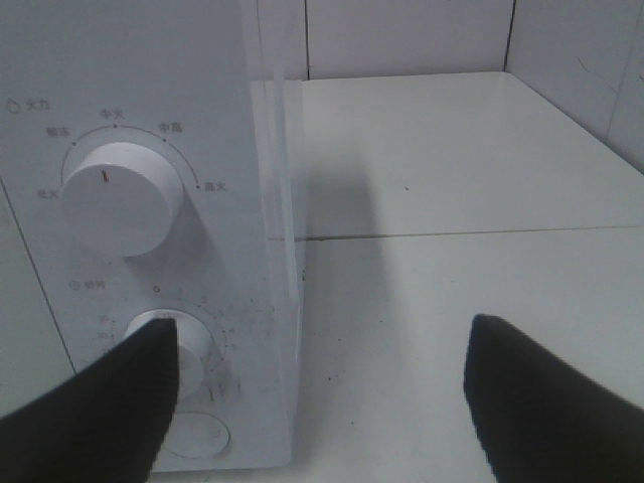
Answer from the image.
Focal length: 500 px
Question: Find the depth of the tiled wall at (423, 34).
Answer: Approximately 94.1 centimetres.

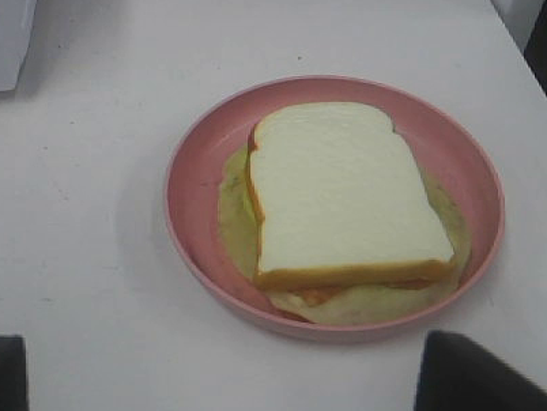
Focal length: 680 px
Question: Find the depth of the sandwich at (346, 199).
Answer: Approximately 39.5 centimetres.

